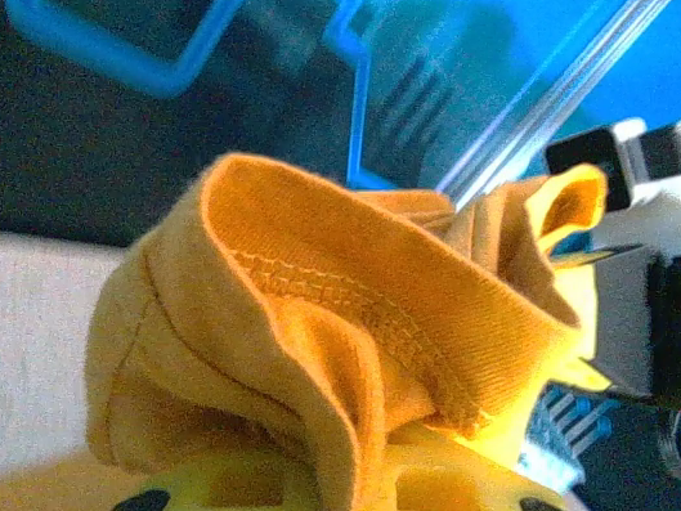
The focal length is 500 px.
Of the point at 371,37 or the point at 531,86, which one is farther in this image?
the point at 531,86

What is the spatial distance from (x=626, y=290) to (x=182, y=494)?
190 mm

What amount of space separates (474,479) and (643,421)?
2.419 feet

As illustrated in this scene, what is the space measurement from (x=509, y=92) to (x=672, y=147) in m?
0.50

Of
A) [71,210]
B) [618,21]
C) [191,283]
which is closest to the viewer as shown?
[191,283]

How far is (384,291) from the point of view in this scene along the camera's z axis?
8.0cm

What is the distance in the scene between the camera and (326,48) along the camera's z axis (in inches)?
17.22

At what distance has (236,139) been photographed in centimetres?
44.2

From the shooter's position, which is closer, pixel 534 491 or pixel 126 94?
pixel 534 491

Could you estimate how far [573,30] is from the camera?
67.5cm

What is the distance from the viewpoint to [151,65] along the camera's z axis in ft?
1.14

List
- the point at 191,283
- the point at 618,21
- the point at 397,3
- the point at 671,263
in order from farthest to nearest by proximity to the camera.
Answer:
the point at 618,21
the point at 397,3
the point at 671,263
the point at 191,283

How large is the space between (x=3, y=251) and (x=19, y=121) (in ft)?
0.30

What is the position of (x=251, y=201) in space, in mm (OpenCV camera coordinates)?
(-12, -7, 68)

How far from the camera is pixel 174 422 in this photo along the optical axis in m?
0.08

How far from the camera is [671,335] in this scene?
8.19 inches

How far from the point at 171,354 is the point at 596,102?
2.691 ft

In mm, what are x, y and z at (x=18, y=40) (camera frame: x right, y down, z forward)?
(-187, -125, 286)

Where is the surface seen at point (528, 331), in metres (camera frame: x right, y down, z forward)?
(0.029, 0.012, 0.078)

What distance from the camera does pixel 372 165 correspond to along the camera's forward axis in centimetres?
60.3

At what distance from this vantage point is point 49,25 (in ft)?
0.95

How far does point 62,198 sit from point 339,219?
36.5 cm

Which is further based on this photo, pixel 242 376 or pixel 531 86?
pixel 531 86
